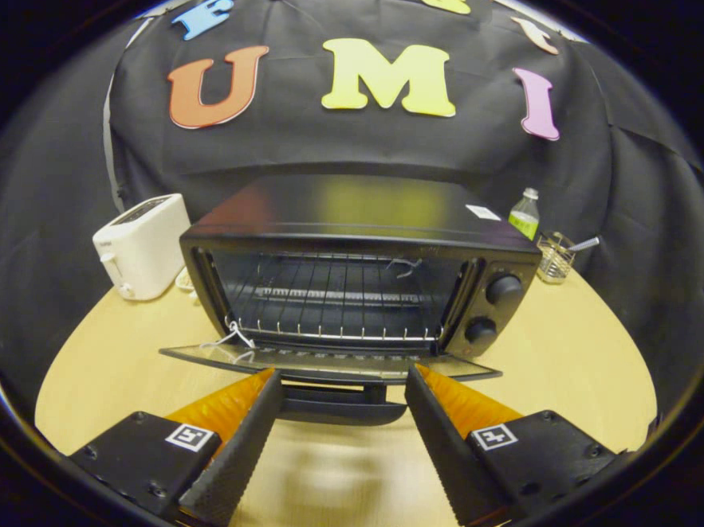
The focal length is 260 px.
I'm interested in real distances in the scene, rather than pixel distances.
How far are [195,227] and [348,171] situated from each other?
0.49 metres

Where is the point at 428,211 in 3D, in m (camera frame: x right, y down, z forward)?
(0.072, -0.057, 0.232)

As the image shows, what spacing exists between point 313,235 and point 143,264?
1.122 ft

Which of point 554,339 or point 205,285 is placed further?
point 554,339

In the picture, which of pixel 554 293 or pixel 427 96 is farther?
pixel 427 96

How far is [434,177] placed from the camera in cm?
62.2

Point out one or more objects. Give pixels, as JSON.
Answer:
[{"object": "toaster oven door handle", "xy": [340, 404]}]

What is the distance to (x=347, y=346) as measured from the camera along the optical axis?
0.896 ft

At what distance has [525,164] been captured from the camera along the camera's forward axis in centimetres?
58.9

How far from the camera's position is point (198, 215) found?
2.109 feet

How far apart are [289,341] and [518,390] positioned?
11.34 inches

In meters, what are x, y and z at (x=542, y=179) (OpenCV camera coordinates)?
(0.612, -0.318, 0.606)

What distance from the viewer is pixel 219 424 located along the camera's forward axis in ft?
0.23

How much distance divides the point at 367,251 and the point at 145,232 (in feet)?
1.23

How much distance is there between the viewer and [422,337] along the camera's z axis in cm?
27.2

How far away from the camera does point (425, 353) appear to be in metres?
0.27

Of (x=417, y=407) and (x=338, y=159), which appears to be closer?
(x=417, y=407)

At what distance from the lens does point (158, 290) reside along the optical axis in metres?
0.35
